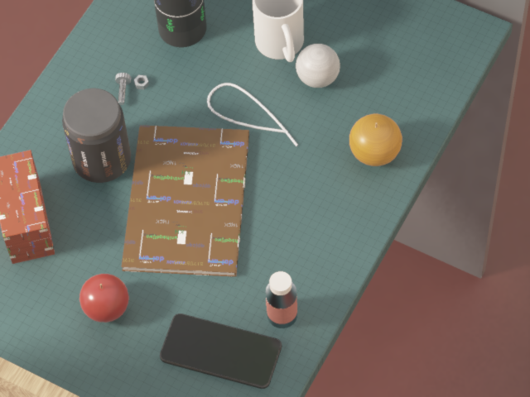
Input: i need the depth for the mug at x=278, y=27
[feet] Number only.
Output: 8.6
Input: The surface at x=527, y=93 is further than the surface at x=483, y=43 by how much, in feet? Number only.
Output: 3.3
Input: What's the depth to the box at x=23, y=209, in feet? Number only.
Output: 8.2
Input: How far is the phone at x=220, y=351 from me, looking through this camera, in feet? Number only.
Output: 8.0
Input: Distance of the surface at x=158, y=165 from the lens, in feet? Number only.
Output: 8.5
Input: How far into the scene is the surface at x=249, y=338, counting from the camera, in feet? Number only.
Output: 8.1
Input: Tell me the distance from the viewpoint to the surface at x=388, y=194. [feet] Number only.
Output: 8.5
